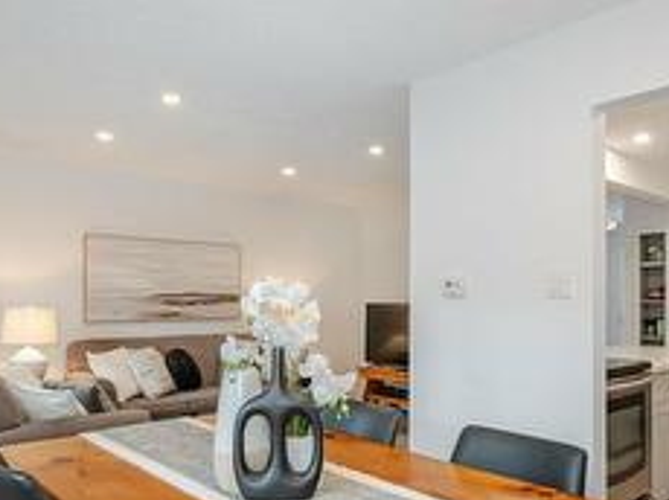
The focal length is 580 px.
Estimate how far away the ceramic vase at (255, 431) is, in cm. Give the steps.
Endpoints: (237, 369), (237, 493)
Physical span ≈ 30.1 cm
Span in the image = 493 - 369 = 124 px
Depth = focal length · physical span / span in the image = 580 · 30.1 / 124 = 140.8 cm
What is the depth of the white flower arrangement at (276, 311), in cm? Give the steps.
Endpoints: (241, 315), (321, 315)
Physical span ≈ 18.8 cm
Span in the image = 321 - 241 = 80 px
Depth = focal length · physical span / span in the image = 580 · 18.8 / 80 = 136.3 cm
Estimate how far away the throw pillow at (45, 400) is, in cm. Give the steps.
Endpoints: (11, 387), (89, 413)
Physical span ≈ 41.8 cm
Span in the image = √((89 - 11)² + (413 - 387)²) = 82 px
Depth = focal length · physical span / span in the image = 580 · 41.8 / 82 = 295.7 cm
